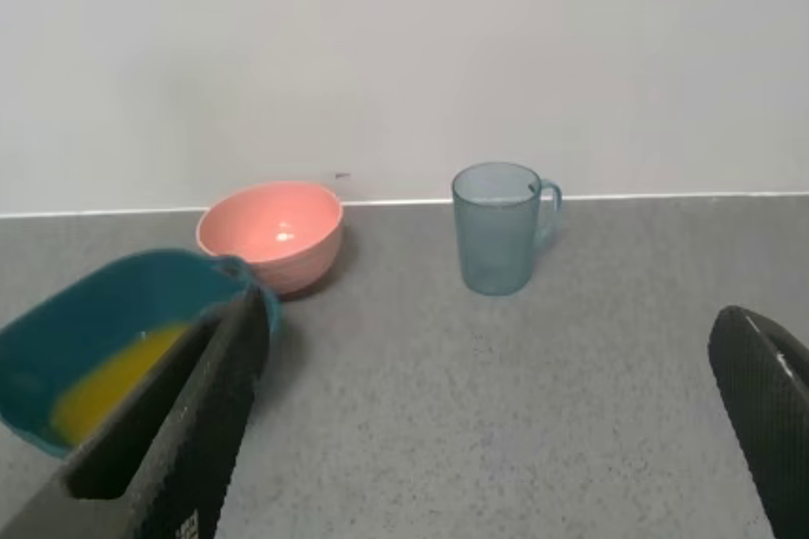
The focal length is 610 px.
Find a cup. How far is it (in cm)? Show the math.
Location: (498, 228)
Edges: (506, 163), (506, 294)
Span in pixels = 294 − 163 = 131 px
Physical span ≈ 13.1 cm
Depth = focal length × physical span / span in pixels = 610 × 13.1 / 131 = 61.0 cm
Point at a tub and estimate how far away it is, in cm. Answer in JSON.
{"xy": [27, 349], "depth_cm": 52.1}
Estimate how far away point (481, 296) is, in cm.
62.7
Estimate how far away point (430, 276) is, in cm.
65.7
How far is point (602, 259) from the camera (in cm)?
66.0
